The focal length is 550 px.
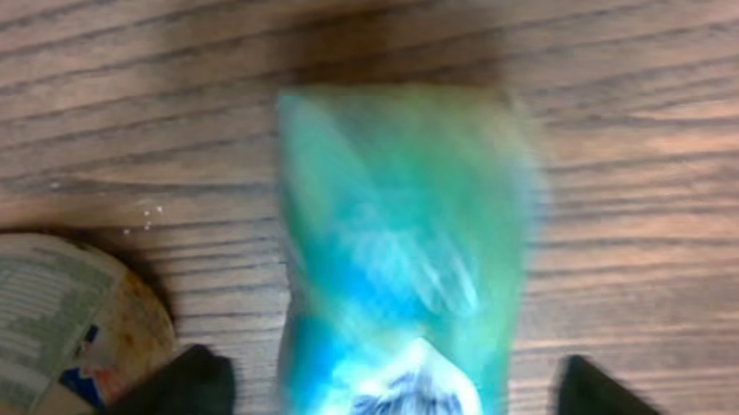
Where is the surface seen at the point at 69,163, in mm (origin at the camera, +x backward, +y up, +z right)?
(-133, 11, -72)

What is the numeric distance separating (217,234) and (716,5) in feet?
0.428

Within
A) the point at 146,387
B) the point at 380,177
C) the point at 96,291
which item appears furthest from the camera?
the point at 96,291

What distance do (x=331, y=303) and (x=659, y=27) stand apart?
0.094 m

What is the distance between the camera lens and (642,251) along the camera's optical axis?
0.148m

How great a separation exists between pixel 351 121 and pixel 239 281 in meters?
0.064

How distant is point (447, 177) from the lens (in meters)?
0.107

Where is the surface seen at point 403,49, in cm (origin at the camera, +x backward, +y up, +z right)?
(-12.1, 3.5, 0.8)

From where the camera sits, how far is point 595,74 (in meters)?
0.124

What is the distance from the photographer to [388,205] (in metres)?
0.105

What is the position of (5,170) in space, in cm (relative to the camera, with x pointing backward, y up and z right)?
(-13.4, 0.9, -8.8)

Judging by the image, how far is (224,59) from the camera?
12.1 cm

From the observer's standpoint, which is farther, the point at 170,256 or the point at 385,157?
the point at 170,256

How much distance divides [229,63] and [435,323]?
0.072m

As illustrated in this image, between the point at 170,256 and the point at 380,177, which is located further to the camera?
the point at 170,256

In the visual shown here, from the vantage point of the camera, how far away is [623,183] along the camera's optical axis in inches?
5.42

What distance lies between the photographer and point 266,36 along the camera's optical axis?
4.68 inches

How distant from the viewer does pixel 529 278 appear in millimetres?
152

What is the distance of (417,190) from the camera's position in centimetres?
10.5

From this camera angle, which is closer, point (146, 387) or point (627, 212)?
point (146, 387)

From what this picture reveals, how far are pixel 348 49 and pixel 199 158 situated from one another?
0.045 m

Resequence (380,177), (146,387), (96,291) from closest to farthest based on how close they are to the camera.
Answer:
(146,387), (380,177), (96,291)

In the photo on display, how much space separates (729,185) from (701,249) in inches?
0.79
